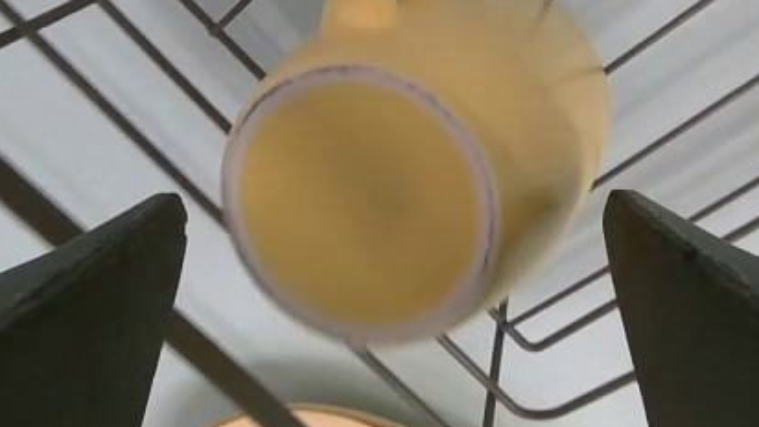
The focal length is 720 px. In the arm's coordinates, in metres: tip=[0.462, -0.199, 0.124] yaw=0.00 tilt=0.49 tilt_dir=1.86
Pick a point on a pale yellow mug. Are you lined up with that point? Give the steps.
Pale yellow mug: pixel (409, 161)
Where the gripper would land: (393, 207)
Gap right in the picture ≈ 0.006 m
Gap up in the picture ≈ 0.019 m
Picture right, in the arm's axes = (cos(yaw), sin(yaw)) = (cos(0.00), sin(0.00)) = (1.000, 0.000)
Picture up, in the arm's axes = (-sin(yaw), cos(yaw)) = (0.000, 1.000)
Move = gap right × picture right + gap up × picture up = 0.006 × (1.000, 0.000) + 0.019 × (0.000, 1.000) = (0.006, 0.019) m
Goal = tip + move = (0.462, -0.199) + (0.006, 0.019) = (0.468, -0.180) m
Length of the move = √(0.006² + 0.019²) = 0.01992 m
Lined up (within 0.02 m)? 0.01992 < 0.02, so yes
